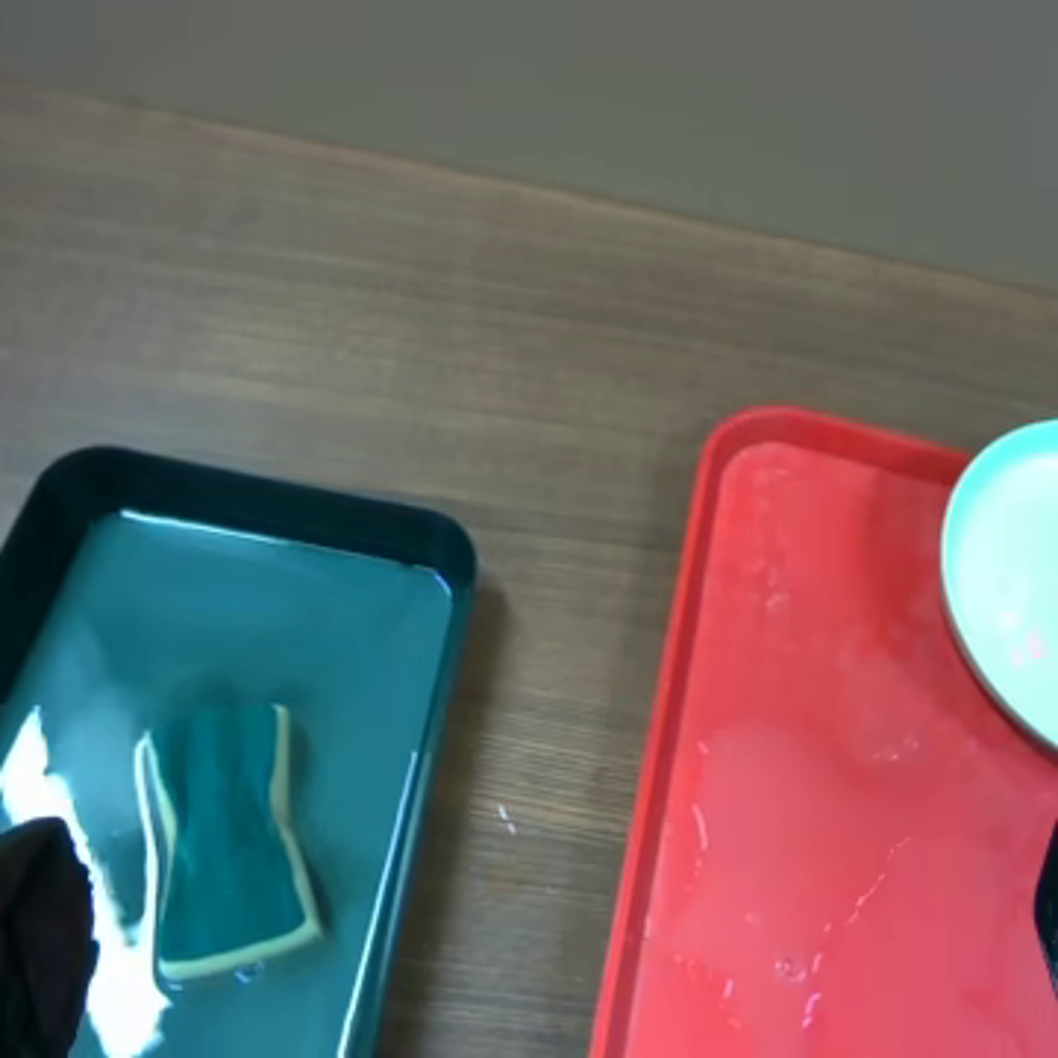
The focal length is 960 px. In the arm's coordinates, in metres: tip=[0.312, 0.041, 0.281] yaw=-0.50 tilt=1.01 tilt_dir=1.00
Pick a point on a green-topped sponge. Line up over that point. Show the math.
Green-topped sponge: at (233, 915)
Going straight down, the gripper lands at: (460, 1038)
Offset right in the picture ≈ -0.081 m
Offset up in the picture ≈ 0.034 m
Picture right, in the arm's axes = (cos(yaw), sin(yaw)) = (cos(-0.50), sin(-0.50)) = (0.878, -0.479)
Picture up, in the arm's axes = (-sin(yaw), cos(yaw)) = (0.479, 0.878)
Move = offset right × picture right + offset up × picture up = -0.081 × (0.878, -0.479) + 0.034 × (0.479, 0.878) = (-0.055, 0.069) m
Goal = tip + move = (0.312, 0.041) + (-0.055, 0.069) = (0.257, 0.110) m
Length of the move = √((-0.055)² + 0.069²) = 0.088 m
Lined up already (within 0.02 m)? 0.088 ≥ 0.02, so no
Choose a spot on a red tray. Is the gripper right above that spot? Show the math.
Red tray: at (847, 797)
Going straight down, the gripper lands at: (460, 1038)
Offset right in the picture ≈ 0.158 m
Offset up in the picture ≈ 0.094 m
Picture right, in the arm's axes = (cos(yaw), sin(yaw)) = (cos(-0.50), sin(-0.50)) = (0.878, -0.479)
Picture up, in the arm's axes = (-sin(yaw), cos(yaw)) = (0.479, 0.878)
Move = offset right × picture right + offset up × picture up = 0.158 × (0.878, -0.479) + 0.094 × (0.479, 0.878) = (0.184, 0.007) m
Goal = tip + move = (0.312, 0.041) + (0.184, 0.007) = (0.496, 0.048) m
Length of the move = √(0.184² + 0.007²) = 0.184 m
Lined up (within 0.02 m)? 0.184 ≥ 0.02, so no
